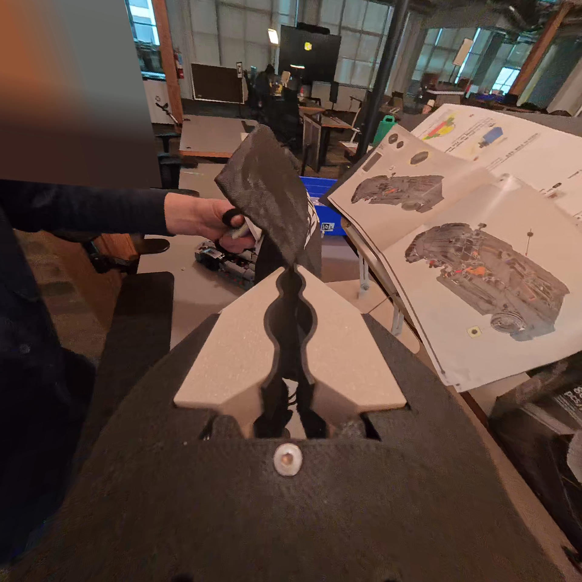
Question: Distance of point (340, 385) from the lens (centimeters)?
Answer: 6.8 cm

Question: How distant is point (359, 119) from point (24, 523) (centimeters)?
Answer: 376.5 cm

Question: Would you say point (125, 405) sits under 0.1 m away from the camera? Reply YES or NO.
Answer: YES

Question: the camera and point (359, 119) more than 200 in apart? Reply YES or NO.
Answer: NO

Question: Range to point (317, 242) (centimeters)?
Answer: 15.4 cm

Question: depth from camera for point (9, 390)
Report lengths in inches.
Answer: 10.8 in

